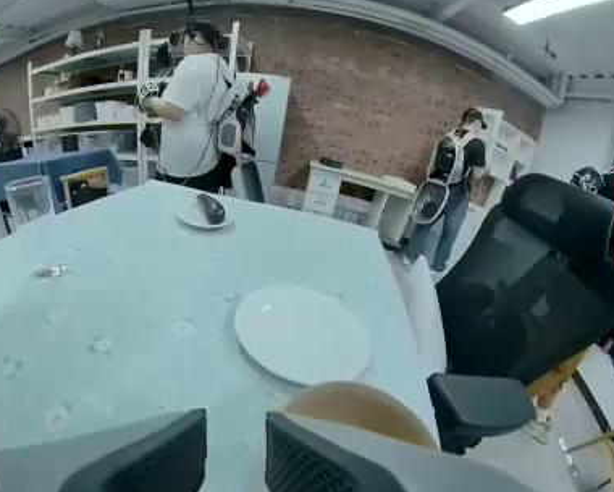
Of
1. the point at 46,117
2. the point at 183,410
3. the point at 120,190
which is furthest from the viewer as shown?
the point at 46,117

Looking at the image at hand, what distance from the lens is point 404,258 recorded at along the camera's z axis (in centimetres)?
289.2

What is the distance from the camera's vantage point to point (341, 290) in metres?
0.374

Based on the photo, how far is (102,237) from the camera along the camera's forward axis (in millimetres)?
336

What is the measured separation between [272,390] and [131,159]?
10.777ft

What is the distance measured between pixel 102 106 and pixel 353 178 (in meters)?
2.912

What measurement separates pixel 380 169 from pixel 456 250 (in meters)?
1.269

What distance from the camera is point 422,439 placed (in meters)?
0.141

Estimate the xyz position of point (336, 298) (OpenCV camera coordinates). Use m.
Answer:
(0.044, 0.073, 0.350)

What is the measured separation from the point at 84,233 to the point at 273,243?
0.363m

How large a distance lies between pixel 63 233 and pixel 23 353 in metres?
0.301

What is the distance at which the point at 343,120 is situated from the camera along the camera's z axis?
2.875m

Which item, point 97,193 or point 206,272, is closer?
point 206,272

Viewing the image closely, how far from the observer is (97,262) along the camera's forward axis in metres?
0.270

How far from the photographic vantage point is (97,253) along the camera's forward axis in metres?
0.290

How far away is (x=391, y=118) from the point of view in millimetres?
2861

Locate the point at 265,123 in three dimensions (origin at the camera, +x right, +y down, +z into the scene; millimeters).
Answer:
(-352, -1206, 2333)

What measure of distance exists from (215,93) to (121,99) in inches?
93.68

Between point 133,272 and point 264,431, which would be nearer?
point 264,431

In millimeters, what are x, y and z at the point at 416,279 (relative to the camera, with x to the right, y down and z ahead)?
(375, 103, 842)

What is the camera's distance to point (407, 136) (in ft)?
9.609

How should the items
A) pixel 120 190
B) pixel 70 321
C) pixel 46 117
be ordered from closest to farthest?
pixel 70 321 → pixel 120 190 → pixel 46 117
